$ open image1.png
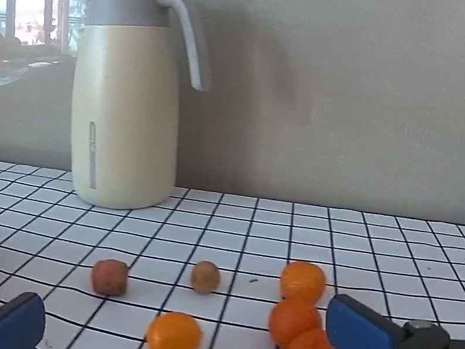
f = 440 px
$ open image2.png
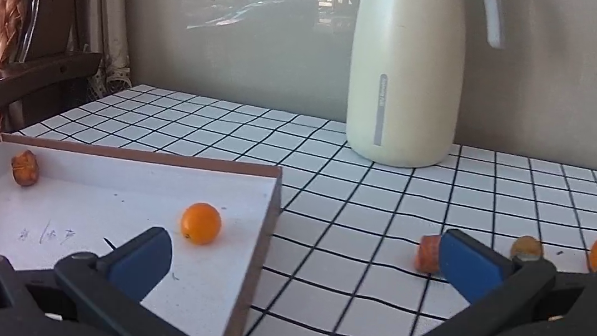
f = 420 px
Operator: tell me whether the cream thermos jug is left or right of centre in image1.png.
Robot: left
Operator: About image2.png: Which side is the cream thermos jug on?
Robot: right
